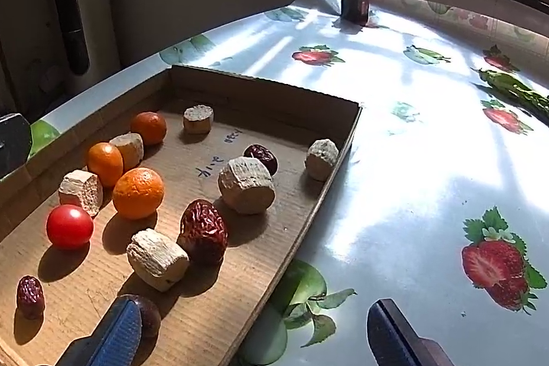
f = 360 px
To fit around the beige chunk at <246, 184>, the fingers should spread 3cm.
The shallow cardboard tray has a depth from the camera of 19cm.
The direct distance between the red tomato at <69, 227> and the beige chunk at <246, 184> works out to 11cm.
